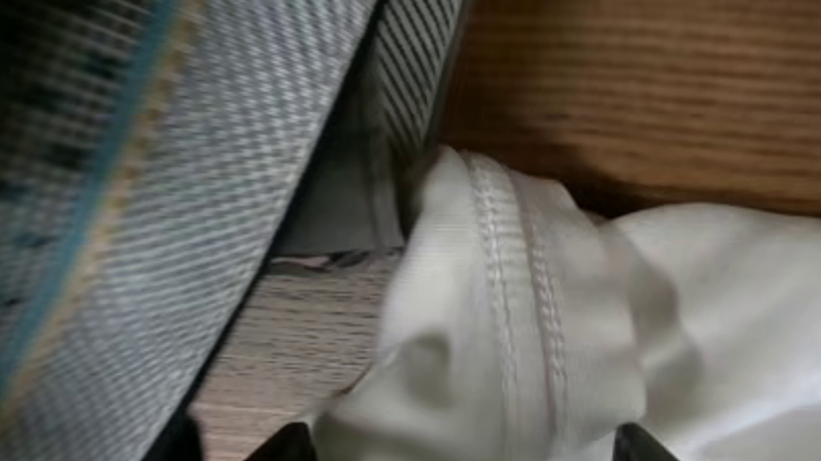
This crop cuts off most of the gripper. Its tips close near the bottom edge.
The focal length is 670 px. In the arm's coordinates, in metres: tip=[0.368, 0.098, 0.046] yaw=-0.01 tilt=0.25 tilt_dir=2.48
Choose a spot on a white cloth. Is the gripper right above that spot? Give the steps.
White cloth: pixel (728, 325)
Where the gripper would land: (485, 387)
Offset right in the picture ≈ 0.044 m
Offset up in the picture ≈ 0.001 m
Picture right, in the arm's axes = (cos(yaw), sin(yaw)) = (cos(-0.01), sin(-0.01)) = (1.000, -0.010)
Picture up, in the arm's axes = (-sin(yaw), cos(yaw)) = (0.010, 1.000)
Move = offset right * picture right + offset up * picture up = 0.044 * (1.000, -0.010) + 0.001 * (0.010, 1.000) = (0.044, 0.001) m
Target = tip + move = (0.368, 0.098) + (0.044, 0.001) = (0.412, 0.099) m
Length of the move = sqrt(0.044^2 + 0.001^2) = 0.044 m
Lined up (within 0.02 m)? 0.044 >= 0.02, so no
